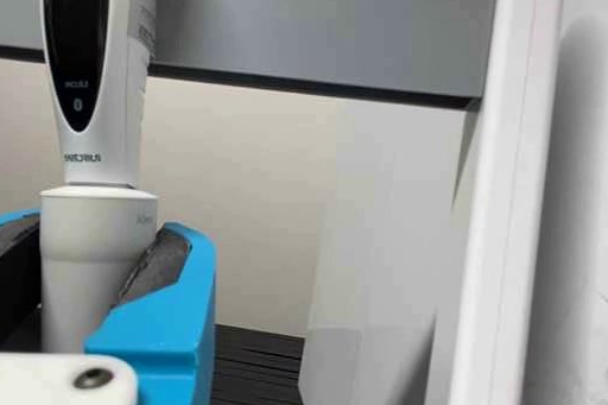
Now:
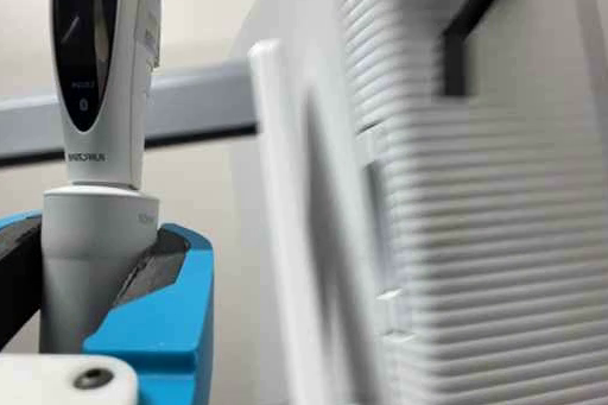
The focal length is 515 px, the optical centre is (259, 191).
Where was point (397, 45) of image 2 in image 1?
out of view
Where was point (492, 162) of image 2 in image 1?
out of view
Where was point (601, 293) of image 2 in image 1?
out of view
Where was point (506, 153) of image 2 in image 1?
out of view
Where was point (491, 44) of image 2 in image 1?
out of view
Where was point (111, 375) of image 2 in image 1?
on the gripper
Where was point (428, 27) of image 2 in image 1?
out of view
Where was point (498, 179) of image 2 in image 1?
out of view
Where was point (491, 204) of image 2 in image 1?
out of view
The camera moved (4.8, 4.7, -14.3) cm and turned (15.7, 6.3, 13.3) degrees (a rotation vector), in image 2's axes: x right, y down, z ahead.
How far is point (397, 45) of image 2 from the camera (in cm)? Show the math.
Same point in image 1: out of view, so can't triangulate
Depth ≈ 26.2 cm
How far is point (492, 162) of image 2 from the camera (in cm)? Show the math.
Same point in image 1: out of view, so can't triangulate
Depth ≈ 26.1 cm
